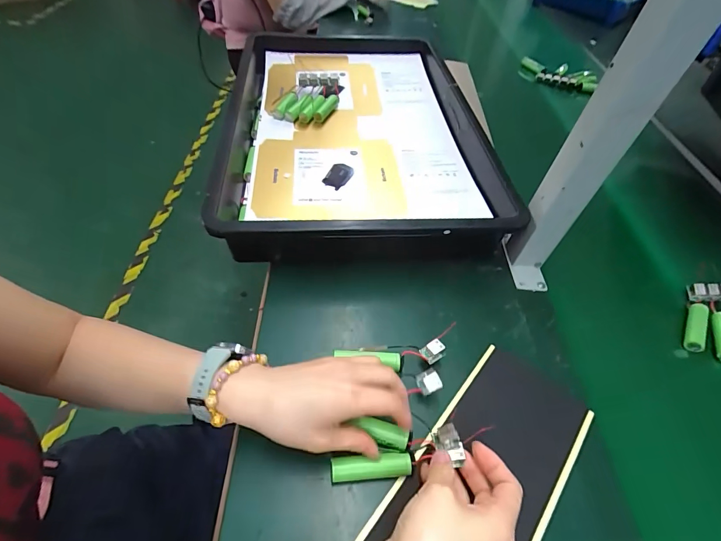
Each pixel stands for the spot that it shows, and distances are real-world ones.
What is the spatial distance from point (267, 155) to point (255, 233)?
25.3 cm

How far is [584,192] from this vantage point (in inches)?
14.62

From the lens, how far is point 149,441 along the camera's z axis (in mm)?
452

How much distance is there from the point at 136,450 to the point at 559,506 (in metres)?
0.438

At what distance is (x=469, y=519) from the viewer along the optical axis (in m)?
0.233

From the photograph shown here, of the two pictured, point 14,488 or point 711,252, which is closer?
point 14,488

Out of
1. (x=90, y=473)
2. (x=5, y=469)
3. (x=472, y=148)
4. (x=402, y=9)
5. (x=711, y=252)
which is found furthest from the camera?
(x=402, y=9)

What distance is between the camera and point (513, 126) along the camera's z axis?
36.13 inches

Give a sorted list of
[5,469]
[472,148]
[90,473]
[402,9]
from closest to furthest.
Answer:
[5,469], [90,473], [472,148], [402,9]

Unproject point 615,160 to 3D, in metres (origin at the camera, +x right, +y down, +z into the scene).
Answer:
(0.233, -0.101, 0.340)

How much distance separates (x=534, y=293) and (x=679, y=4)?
286 mm

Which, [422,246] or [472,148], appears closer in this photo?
[422,246]

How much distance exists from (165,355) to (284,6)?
100.2cm

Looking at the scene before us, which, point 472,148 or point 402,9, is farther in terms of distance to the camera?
point 402,9

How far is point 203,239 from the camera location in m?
1.650

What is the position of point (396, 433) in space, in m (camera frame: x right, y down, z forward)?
(0.031, 0.141, 0.321)

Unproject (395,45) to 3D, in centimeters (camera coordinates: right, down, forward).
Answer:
(7.1, -45.2, 74.5)

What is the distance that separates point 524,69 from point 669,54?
744 millimetres

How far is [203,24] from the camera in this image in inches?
49.77

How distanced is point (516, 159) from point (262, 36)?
2.224ft

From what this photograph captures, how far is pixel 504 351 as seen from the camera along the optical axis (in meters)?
0.392

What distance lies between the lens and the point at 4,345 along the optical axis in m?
0.282

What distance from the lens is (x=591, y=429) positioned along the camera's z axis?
345 mm
